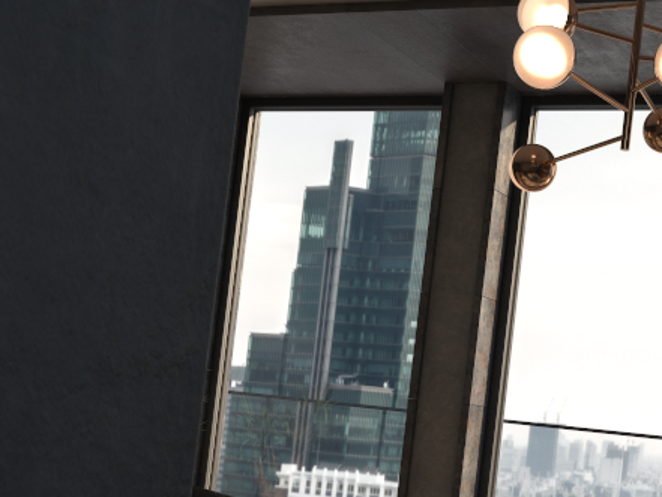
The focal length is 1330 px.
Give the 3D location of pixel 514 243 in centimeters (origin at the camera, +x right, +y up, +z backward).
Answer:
(104, 3, -753)

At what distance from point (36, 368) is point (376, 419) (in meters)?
7.19

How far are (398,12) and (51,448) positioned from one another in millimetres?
5978

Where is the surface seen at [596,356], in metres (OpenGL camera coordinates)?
(1.46, -0.59, -7.21)

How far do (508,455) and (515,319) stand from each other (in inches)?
30.6

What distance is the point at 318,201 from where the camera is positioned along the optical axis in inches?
326

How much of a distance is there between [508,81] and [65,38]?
22.6 feet

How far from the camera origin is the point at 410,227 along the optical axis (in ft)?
26.0

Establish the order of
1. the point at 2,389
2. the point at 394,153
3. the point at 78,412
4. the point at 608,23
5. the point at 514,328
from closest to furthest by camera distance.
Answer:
the point at 2,389 < the point at 78,412 < the point at 608,23 < the point at 514,328 < the point at 394,153

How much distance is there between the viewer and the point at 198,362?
0.82 m

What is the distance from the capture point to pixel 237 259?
27.9ft

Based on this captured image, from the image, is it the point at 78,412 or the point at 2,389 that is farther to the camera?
the point at 78,412

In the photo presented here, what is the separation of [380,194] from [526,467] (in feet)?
6.22

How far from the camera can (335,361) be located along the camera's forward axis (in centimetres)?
802

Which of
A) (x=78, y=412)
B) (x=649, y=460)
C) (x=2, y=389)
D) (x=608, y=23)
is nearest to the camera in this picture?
(x=2, y=389)

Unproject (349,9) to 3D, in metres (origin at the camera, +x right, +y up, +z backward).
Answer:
(0.10, 1.15, -6.64)

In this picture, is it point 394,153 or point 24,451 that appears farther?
point 394,153

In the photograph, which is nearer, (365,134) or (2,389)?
(2,389)

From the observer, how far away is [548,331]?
290 inches

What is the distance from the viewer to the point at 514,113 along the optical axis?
24.8ft

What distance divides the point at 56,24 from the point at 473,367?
6.64m

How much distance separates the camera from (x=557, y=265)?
7.42m

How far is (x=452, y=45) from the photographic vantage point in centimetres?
694
